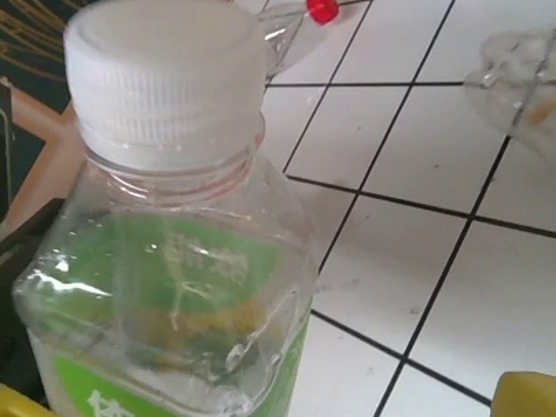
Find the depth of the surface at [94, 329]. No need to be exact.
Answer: About 0.10 m
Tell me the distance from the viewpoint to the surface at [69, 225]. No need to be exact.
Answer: About 0.10 m
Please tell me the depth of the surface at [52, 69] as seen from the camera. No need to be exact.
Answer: About 0.73 m
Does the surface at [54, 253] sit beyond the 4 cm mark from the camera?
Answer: Yes
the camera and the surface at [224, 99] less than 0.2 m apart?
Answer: Yes
